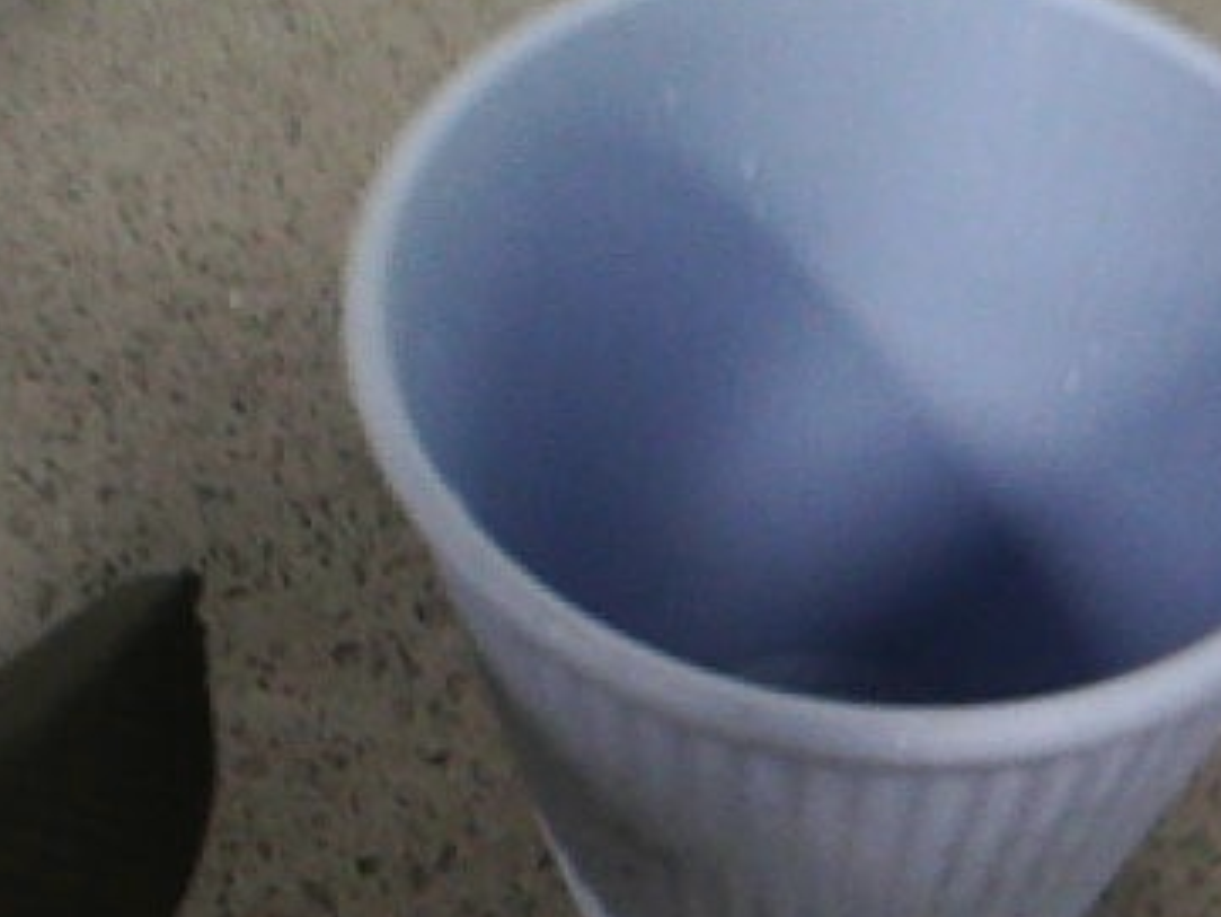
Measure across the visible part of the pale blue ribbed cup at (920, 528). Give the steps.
True span ≈ 8.1 cm
Edges: (420, 119), (1200, 757)
Span in pixels = √((1200 − 420)² + (757 − 119)²) = 1008 px
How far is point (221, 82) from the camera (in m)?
0.304
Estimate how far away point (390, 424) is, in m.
0.119
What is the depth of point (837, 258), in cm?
17.4
